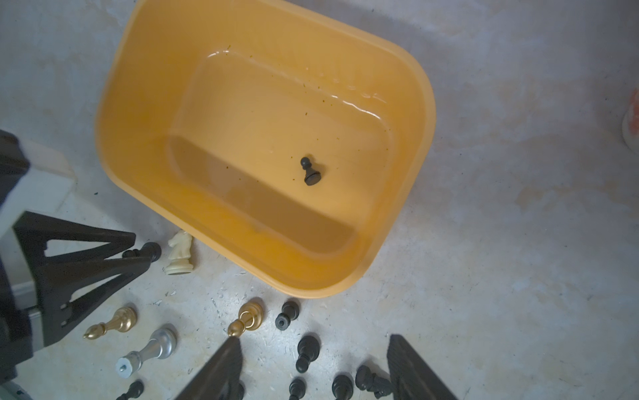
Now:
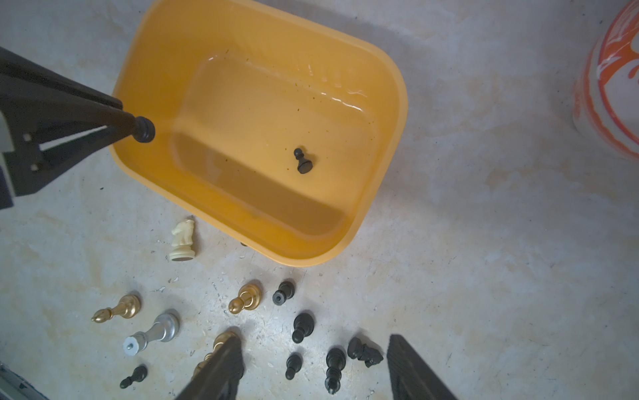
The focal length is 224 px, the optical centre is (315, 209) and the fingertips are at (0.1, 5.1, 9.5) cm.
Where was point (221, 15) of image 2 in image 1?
[222, 7]
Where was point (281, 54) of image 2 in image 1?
[289, 51]
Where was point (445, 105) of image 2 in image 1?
[472, 112]
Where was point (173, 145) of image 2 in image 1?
[170, 150]
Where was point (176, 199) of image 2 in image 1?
[169, 215]
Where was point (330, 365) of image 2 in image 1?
[336, 394]
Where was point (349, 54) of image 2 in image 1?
[367, 55]
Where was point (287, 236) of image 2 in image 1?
[291, 254]
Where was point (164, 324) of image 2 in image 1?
[160, 341]
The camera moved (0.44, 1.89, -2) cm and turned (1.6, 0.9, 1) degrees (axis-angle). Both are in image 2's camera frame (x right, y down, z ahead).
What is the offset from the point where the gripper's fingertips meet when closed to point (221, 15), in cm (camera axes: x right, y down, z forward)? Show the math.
In image 1: (222, 7)
Lens distortion: small
Without the rotation = (222, 7) rotated by (-1.6, -0.9, -1) degrees = (217, 18)
Parallax in x = 217 − 221 = -4 px, too small to triangulate
Depth ≈ 21.1 cm
Right of the camera ≈ -8.9 cm
Down from the camera ≈ -17.0 cm
From the fingertips = (right, down, depth) − fingertips = (-8.9, -17.0, 21.1) − (0.1, 5.1, 9.5) = (-9.0, -22.1, 11.6) cm
Between the fingers? no
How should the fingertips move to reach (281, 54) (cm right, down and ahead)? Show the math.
In image 1: (289, 51)
Lens distortion: small
Without the rotation = (289, 51) rotated by (-1.6, -0.9, -1) degrees = (283, 60)
Parallax in y = 60 − 54 = 6 px, too small to triangulate
Depth ≈ 22.1 cm
Right of the camera ≈ -3.4 cm
Down from the camera ≈ -14.3 cm
From the fingertips = (right, down, depth) − fingertips = (-3.4, -14.3, 22.1) − (0.1, 5.1, 9.5) = (-3.5, -19.4, 12.6) cm
Between the fingers? no
